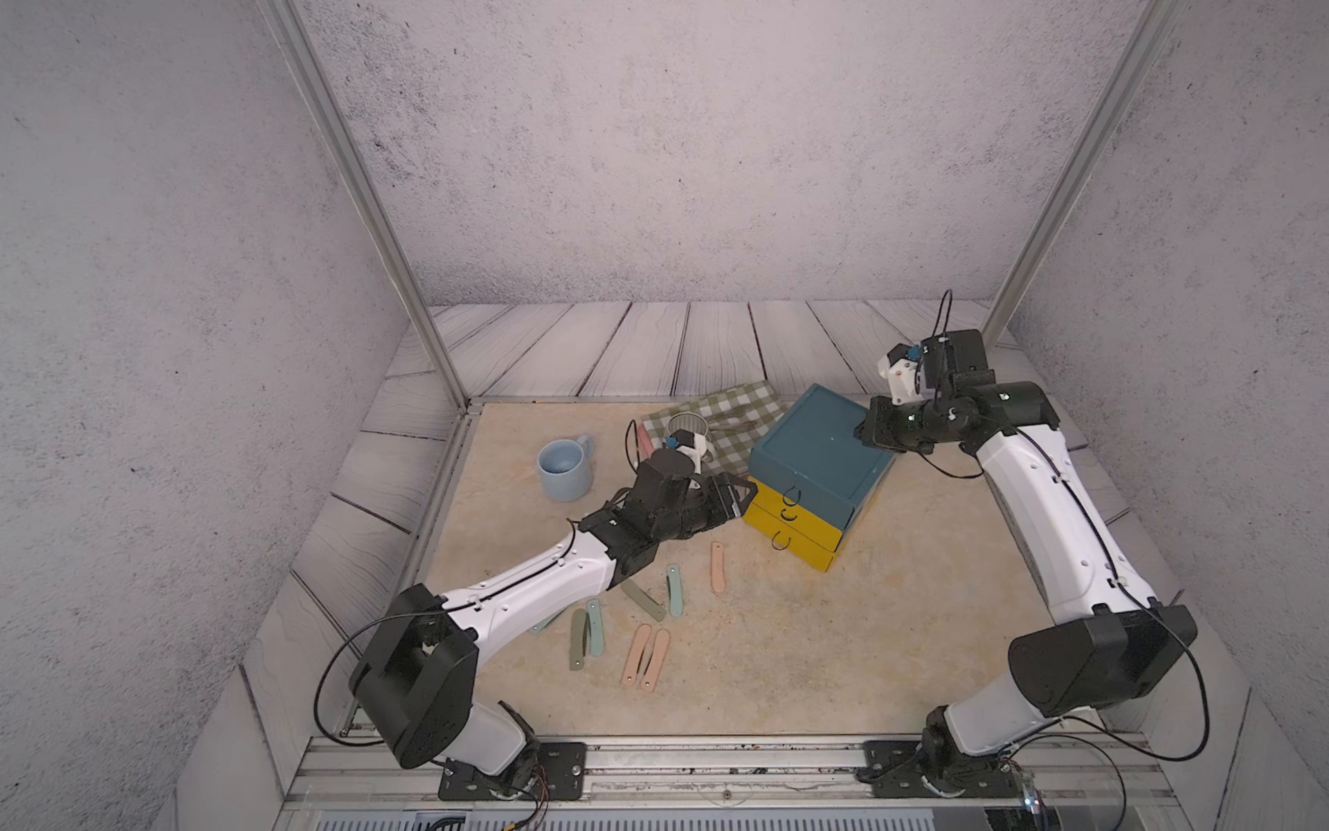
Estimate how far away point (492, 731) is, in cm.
57.3
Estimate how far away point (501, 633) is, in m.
0.47
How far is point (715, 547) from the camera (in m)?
0.97
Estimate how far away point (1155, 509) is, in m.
0.75
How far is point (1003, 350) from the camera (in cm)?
109.6
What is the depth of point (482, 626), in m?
0.45
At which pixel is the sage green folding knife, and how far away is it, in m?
(580, 618), 0.892 m
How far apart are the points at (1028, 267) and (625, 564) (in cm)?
93.8
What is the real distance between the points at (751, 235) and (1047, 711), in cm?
82.4
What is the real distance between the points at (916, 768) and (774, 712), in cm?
20.5
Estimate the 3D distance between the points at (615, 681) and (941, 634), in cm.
54.7
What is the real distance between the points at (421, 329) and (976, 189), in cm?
108.2
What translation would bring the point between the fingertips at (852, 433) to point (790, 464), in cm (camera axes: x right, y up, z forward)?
-8.6, -4.9, 3.6
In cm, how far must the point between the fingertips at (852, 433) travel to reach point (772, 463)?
12.9
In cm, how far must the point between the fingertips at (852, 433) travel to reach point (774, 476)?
13.5
